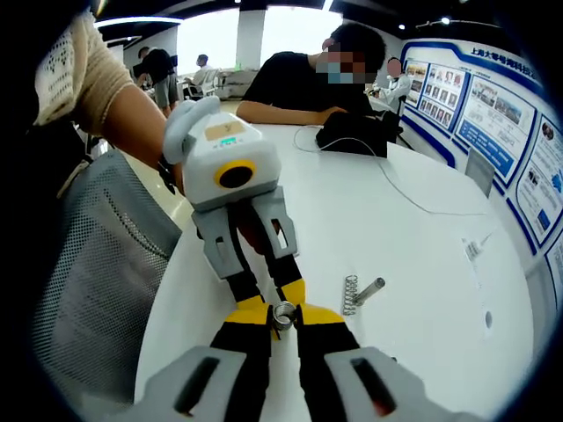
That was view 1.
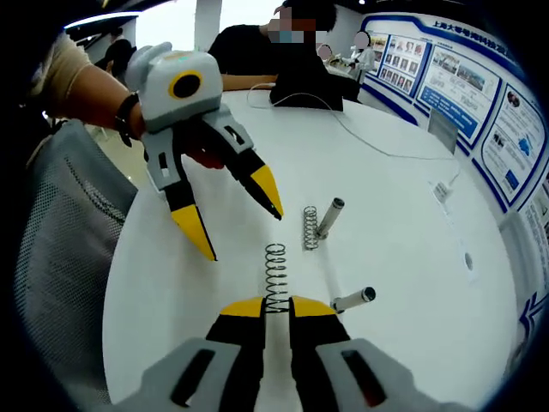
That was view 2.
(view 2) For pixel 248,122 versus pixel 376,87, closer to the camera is pixel 248,122.
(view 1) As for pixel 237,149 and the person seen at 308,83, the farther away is the person seen at 308,83.
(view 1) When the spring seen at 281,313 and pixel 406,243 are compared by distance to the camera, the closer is the spring seen at 281,313.
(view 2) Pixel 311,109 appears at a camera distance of 0.453 metres.
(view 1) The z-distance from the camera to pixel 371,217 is 0.312 metres.
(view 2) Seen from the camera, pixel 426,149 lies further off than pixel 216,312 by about 0.329 metres.
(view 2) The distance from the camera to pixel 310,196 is 0.241 metres.
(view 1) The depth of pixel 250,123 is 0.582 metres.
